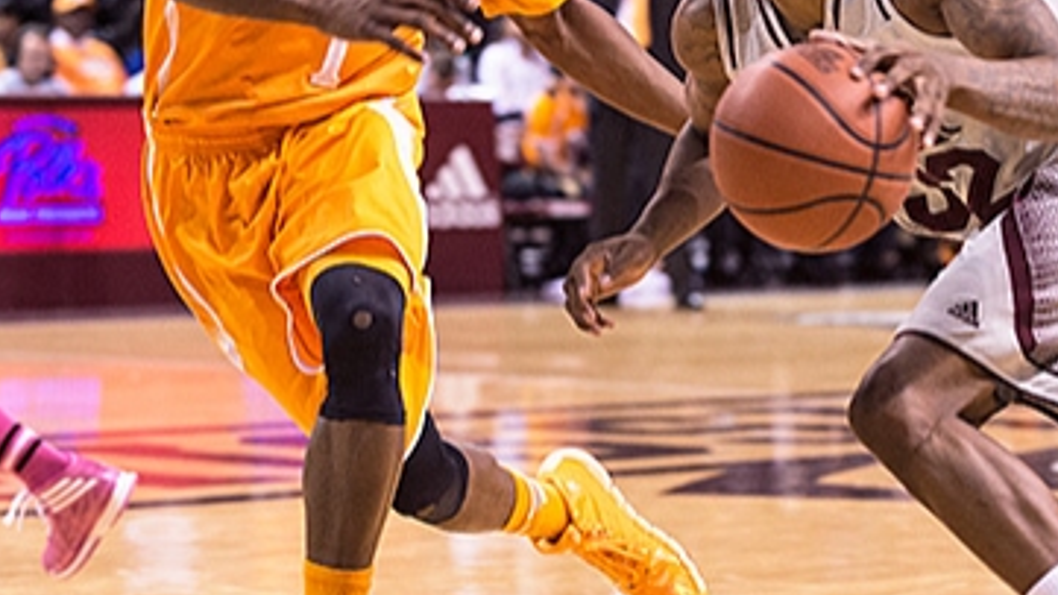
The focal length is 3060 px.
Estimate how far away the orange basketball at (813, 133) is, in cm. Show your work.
Edge pixels: (816, 39), (816, 254)
Physical size: about 25.6 cm
Apparent size = 254 - 39 = 215 px
Depth = focal length * physical size / apparent size = 3060 * 25.6 / 215 = 364.4 cm
